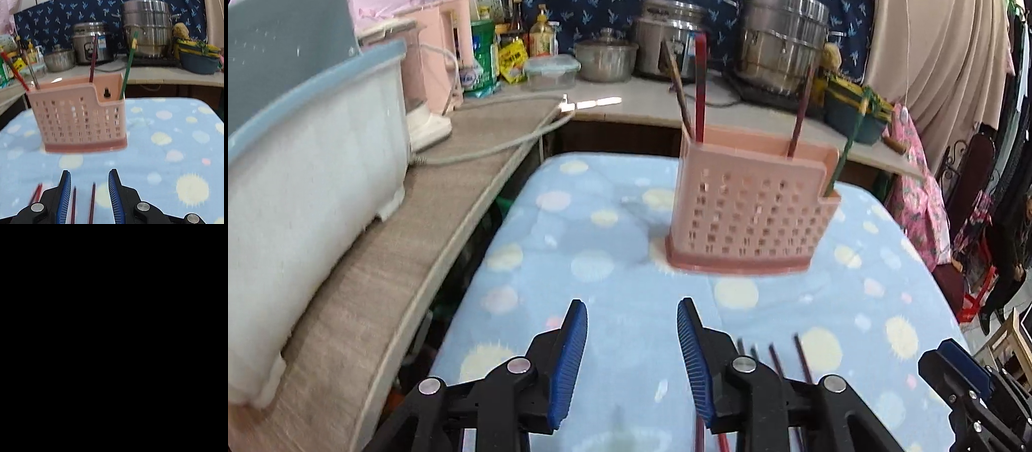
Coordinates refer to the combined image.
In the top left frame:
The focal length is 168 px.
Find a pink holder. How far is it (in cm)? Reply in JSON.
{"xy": [80, 117], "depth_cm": 31.5}
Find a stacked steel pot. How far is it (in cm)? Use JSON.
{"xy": [147, 27], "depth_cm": 65.9}
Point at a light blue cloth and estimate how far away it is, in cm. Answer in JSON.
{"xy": [182, 163], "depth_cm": 28.1}
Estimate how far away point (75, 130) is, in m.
0.332
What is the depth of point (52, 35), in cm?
111.3
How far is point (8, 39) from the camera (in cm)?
103.9
